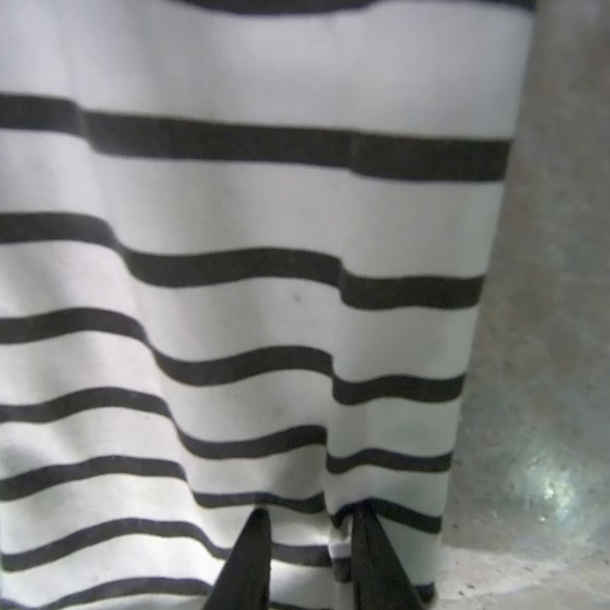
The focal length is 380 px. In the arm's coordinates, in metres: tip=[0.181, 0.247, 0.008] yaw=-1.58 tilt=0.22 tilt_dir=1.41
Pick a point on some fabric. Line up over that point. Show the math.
Fabric: at (127, 215)
Spot straight below the gripper: (303, 530)
Gap right in the picture ≈ -0.029 m
Gap up in the picture ≈ 0.073 m
Picture right, in the arm's axes = (cos(yaw), sin(yaw)) = (cos(-1.58), sin(-1.58)) = (-0.009, -1.000)
Picture up, in the arm's axes = (-sin(yaw), cos(yaw)) = (1.000, -0.009)
Move = gap right · picture right + gap up · picture up = -0.029 · (-0.009, -1.000) + 0.073 · (1.000, -0.009) = (0.073, 0.028) m
Goal = tip + move = (0.181, 0.247) + (0.073, 0.028) = (0.254, 0.275) m
Distance to move = √(0.073² + 0.028²) = 0.078 m
Already lined up (within 0.02 m)? 0.078 ≥ 0.02, so no
